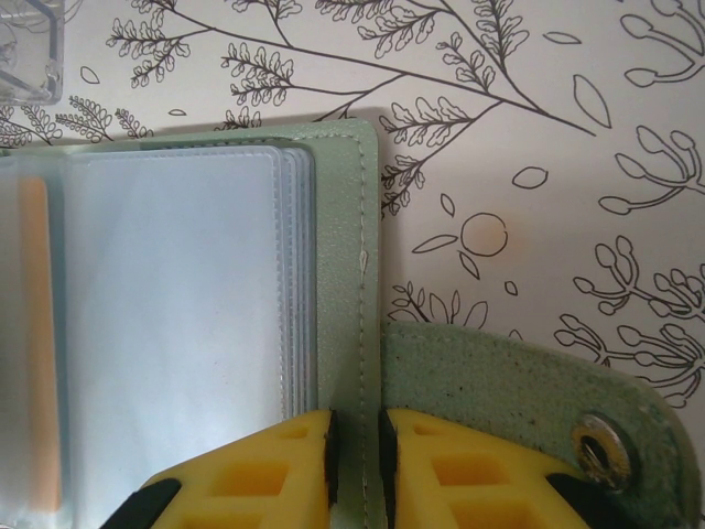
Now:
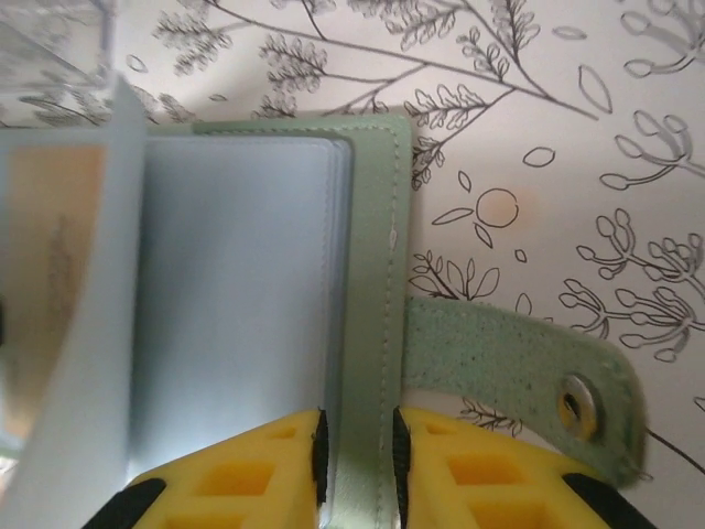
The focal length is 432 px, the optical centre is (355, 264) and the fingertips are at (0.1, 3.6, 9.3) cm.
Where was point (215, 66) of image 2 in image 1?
[172, 77]
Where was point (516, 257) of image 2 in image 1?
[505, 289]
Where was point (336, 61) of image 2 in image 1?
[304, 71]
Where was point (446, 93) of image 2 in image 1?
[426, 106]
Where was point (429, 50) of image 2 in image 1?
[406, 58]
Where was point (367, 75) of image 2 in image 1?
[338, 87]
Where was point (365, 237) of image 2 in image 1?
[332, 259]
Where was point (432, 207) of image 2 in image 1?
[412, 234]
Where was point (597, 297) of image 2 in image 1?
[597, 334]
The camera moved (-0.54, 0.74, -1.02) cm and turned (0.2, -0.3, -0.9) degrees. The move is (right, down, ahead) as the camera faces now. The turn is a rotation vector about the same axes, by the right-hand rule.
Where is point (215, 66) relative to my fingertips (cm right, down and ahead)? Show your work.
In image 1: (172, 77)
Lens distortion: small
With the camera's turn undone = (172, 77) rotated by (-0.2, 0.3, 0.9) degrees = (178, 76)
Parallax in x = 178 - 215 = -37 px
Pixels from centre = 178 - 355 = -177 px
Depth = (focal length * move right - pixels from centre * move ahead) / parallax = (432 * (-0.54) - (-177) * (-1.02)) / (-37) = (-233.28 - 180.54) / (-37) = -413.82 / (-37) = 11.2 cm
Right of the camera = (x - centre x) * depth / focal length = (215 - 355) * 11.2 / 432 = -3.6 cm
Down from the camera = (y - centre y) * depth / focal length = (66 - 264) * 11.2 / 432 = -5.1 cm
From the fingertips = (right, down, depth) - fingertips = (-3.6, -5.1, 11.2) - (0.1, 3.6, 9.3) = (-3.7, -8.7, 1.9) cm
Would the fingertips close on that exact spot? no
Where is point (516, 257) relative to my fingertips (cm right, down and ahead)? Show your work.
In image 1: (505, 289)
Lens distortion: small
With the camera's turn undone = (505, 289) rotated by (-0.2, 0.3, 0.9) degrees = (507, 293)
Parallax in y = 293 - 257 = 36 px
Pixels from centre = 293 - 264 = 29 px
Depth = (focal length * move down - pixels from centre * move ahead) / parallax = (432 * 0.74 - 29 * (-1.02)) / 36 = (319.68 - (-29.58)) / 36 = 349.26 / 36 = 9.7 cm
Right of the camera = (x - centre x) * depth / focal length = (516 - 355) * 9.7 / 432 = 3.6 cm
Down from the camera = (y - centre y) * depth / focal length = (257 - 264) * 9.7 / 432 = -0.2 cm
From the fingertips = (right, down, depth) - fingertips = (3.6, -0.2, 9.7) - (0.1, 3.6, 9.3) = (3.5, -3.8, 0.4) cm
Would the fingertips close on that exact spot? no
